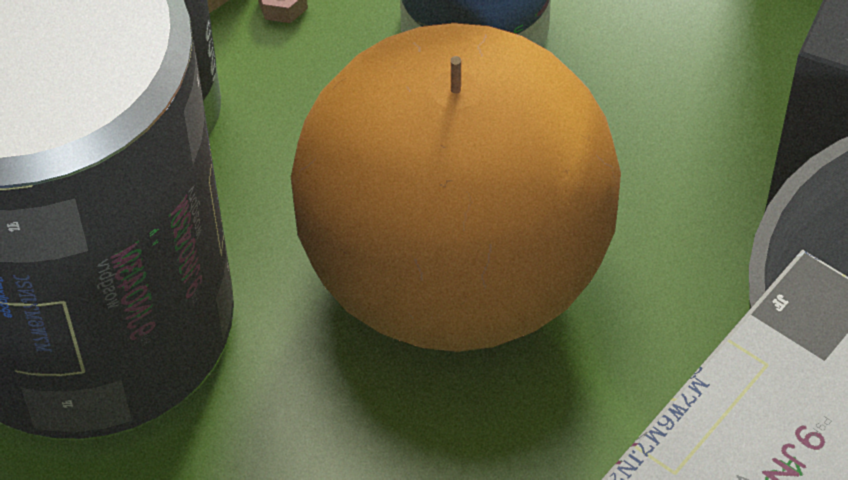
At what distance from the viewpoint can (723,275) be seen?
514 mm

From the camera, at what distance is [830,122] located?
45.4cm

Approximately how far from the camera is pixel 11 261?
42.1 cm

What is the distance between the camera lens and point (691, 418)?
29.3 cm

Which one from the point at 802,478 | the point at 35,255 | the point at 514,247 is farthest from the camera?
the point at 514,247

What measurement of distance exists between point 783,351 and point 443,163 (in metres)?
0.159

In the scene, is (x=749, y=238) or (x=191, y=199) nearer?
(x=191, y=199)

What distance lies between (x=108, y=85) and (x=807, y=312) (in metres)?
0.168

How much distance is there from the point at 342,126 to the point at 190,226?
4.3cm

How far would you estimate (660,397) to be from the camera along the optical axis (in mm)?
492

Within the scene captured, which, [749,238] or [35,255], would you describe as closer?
[35,255]

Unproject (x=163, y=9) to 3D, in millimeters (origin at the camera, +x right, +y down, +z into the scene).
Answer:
(-55, -49, 422)

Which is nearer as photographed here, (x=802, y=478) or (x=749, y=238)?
(x=802, y=478)

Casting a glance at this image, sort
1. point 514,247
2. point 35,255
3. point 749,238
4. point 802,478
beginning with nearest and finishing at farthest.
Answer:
1. point 802,478
2. point 35,255
3. point 514,247
4. point 749,238

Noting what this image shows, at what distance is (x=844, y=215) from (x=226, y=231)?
17.5 cm

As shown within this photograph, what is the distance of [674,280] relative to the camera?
0.513 m

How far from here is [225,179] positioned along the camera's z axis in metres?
0.534

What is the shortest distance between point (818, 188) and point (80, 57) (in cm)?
15.5

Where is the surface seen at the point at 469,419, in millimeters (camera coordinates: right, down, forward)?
(11, 44, 489)

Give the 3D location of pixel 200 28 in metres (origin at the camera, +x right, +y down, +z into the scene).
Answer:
(-0.058, -0.055, 0.512)

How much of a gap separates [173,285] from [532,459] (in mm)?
98

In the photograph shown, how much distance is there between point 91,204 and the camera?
412 mm

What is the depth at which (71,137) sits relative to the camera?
40.2 centimetres
